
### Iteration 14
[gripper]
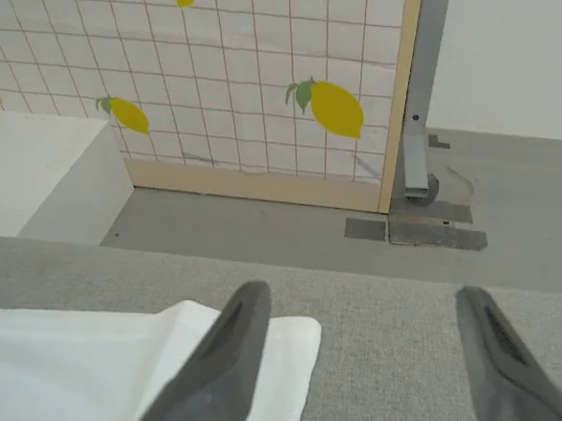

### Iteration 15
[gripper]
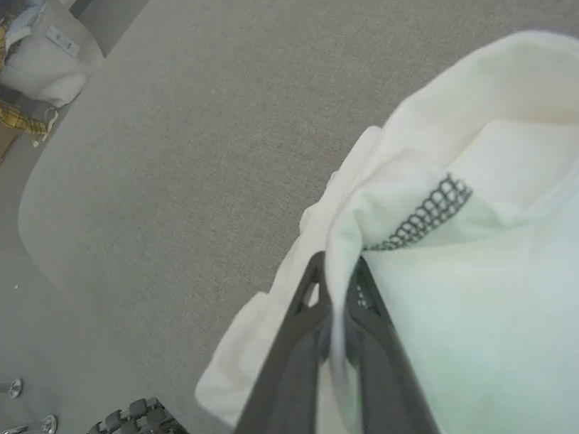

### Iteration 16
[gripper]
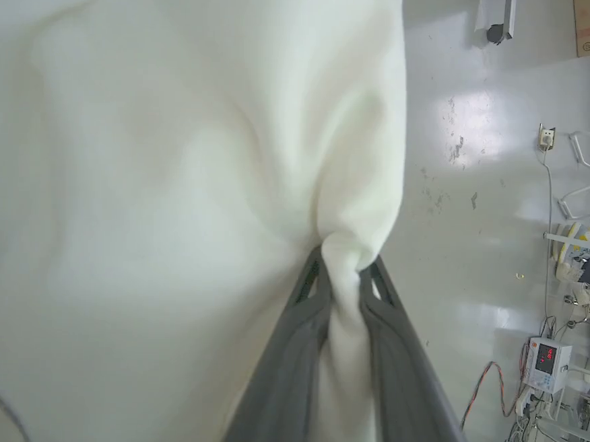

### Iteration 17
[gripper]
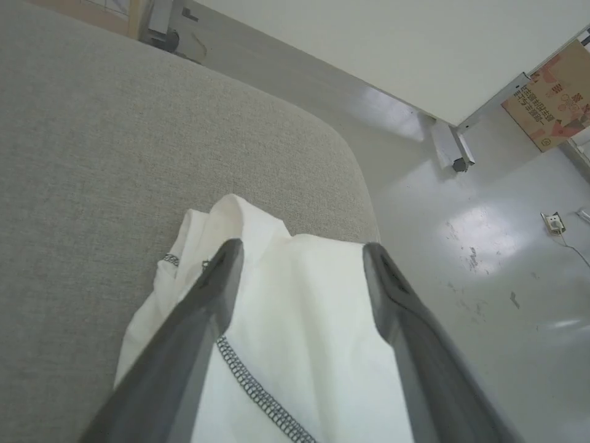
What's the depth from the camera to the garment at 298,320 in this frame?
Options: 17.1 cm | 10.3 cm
17.1 cm
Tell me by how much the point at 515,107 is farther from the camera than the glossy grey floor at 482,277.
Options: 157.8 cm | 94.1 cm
94.1 cm
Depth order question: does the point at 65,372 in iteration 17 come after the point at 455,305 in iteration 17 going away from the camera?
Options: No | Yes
No
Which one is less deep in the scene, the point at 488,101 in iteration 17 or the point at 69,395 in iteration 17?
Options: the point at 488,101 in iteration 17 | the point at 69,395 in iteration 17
the point at 69,395 in iteration 17
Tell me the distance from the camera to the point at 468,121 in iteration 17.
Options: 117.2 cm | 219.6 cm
117.2 cm
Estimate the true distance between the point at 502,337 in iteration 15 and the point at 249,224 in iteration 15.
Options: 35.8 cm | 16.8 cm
16.8 cm
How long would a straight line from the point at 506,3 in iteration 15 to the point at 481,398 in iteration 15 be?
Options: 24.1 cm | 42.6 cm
24.1 cm
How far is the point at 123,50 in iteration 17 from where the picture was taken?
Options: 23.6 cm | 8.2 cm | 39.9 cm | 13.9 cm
23.6 cm
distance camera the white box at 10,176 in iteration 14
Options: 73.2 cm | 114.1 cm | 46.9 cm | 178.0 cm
73.2 cm
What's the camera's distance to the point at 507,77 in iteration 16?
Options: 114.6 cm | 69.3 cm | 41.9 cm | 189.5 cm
114.6 cm
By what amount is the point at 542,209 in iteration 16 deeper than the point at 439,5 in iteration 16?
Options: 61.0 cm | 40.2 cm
61.0 cm
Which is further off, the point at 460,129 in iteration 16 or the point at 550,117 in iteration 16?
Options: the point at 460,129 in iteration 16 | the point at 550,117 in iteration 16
the point at 550,117 in iteration 16
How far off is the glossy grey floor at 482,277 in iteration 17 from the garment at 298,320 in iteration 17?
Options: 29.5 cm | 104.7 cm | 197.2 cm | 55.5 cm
104.7 cm
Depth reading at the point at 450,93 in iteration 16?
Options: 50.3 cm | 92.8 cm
92.8 cm
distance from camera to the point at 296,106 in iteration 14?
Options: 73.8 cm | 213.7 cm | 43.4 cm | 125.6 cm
73.8 cm
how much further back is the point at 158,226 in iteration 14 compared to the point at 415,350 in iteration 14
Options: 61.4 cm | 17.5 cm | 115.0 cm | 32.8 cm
61.4 cm
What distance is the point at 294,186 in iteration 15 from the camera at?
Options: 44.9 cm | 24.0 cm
24.0 cm
